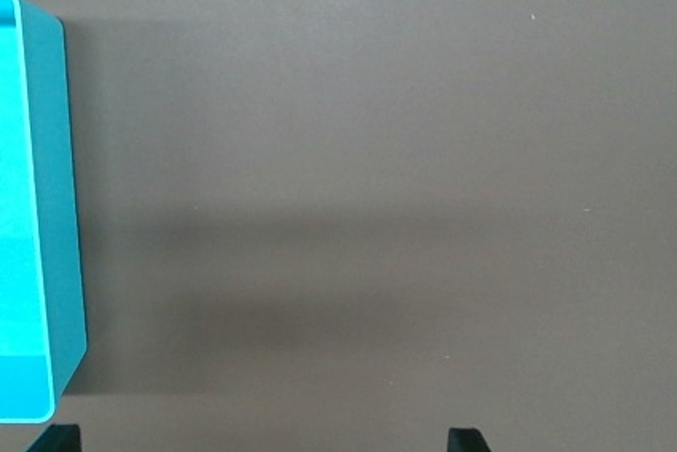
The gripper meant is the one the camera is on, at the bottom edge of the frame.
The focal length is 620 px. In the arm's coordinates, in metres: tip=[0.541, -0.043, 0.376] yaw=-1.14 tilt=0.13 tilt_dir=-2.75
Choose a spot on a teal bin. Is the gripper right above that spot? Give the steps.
Teal bin: pixel (61, 214)
Where the gripper would land: (296, 181)
Error right in the picture ≈ -0.191 m
Error up in the picture ≈ -0.015 m
Picture right, in the arm's axes = (cos(yaw), sin(yaw)) = (cos(-1.14), sin(-1.14)) = (0.418, -0.909)
Picture up, in the arm's axes = (-sin(yaw), cos(yaw)) = (0.909, 0.418)
Move = error right × picture right + error up × picture up = -0.191 × (0.418, -0.909) + (-0.015) × (0.909, 0.418) = (-0.093, 0.167) m
Target = tip + move = (0.541, -0.043) + (-0.093, 0.167) = (0.448, 0.124) m
Distance to move = √((-0.093)² + 0.167²) = 0.191 m
Lined up (within 0.02 m)? 0.191 ≥ 0.02, so no
